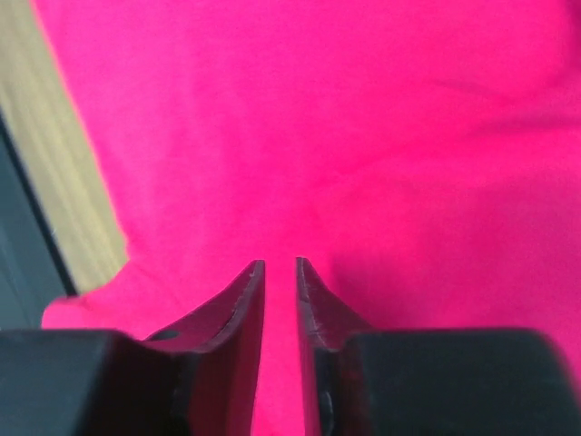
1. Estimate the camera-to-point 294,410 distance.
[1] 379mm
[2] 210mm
2
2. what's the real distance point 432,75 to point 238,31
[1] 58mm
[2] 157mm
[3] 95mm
3
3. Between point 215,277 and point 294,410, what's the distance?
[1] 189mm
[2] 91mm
2
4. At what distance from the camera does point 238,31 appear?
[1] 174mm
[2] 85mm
1
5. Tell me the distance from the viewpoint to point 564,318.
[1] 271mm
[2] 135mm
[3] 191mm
2
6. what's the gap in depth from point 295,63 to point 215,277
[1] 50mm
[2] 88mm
1
